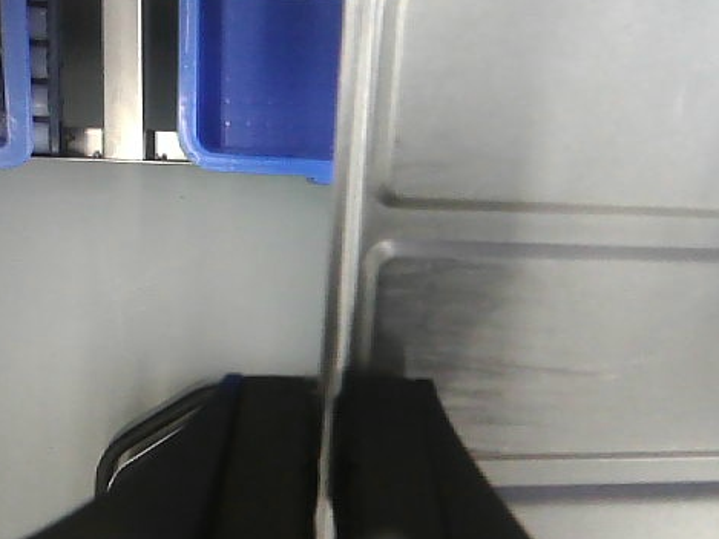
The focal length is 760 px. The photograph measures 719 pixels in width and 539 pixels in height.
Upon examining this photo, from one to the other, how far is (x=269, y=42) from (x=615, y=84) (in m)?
0.639

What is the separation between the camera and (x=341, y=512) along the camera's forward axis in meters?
0.089

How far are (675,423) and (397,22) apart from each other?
95 millimetres

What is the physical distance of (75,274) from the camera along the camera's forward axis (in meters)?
0.986

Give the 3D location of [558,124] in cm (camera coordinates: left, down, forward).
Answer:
(-3.4, -2.5, 13.2)

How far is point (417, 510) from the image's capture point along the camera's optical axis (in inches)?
3.31

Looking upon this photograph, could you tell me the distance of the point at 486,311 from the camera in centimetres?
13.8

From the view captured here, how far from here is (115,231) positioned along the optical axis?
903mm

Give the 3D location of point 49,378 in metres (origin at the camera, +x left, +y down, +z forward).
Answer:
(0.395, 0.140, 0.946)

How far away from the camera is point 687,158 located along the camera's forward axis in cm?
13.9

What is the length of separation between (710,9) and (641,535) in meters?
0.101

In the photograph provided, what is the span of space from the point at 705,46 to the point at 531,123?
3.3 centimetres

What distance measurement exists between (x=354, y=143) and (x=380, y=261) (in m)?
0.021

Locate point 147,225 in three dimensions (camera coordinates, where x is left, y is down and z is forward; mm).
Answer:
(284, -59, 998)

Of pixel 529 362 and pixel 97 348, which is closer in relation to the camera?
pixel 529 362

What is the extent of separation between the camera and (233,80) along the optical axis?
739mm

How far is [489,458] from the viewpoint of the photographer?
147 millimetres

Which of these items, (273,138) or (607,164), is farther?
(273,138)

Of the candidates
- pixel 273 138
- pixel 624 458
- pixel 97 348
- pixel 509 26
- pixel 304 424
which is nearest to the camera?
pixel 304 424

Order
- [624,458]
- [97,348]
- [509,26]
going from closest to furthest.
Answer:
[509,26], [624,458], [97,348]

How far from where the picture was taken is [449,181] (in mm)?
130

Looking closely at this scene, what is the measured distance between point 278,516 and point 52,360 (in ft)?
2.892

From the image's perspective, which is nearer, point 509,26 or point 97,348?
point 509,26
